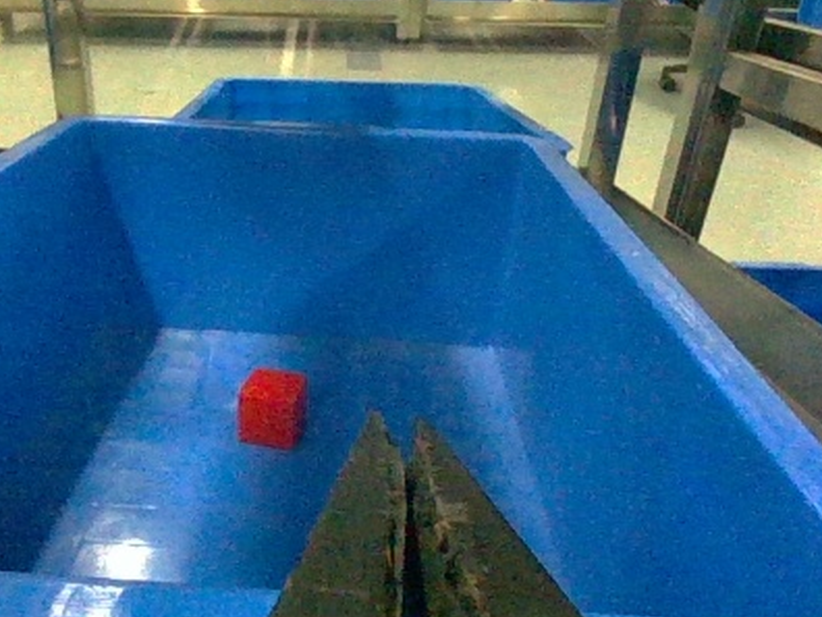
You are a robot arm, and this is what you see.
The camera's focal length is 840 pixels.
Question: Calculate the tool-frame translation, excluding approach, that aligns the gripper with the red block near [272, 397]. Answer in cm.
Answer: 4.3 cm to the left; 26.2 cm down.

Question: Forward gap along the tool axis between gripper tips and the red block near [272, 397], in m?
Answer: 0.322 m.

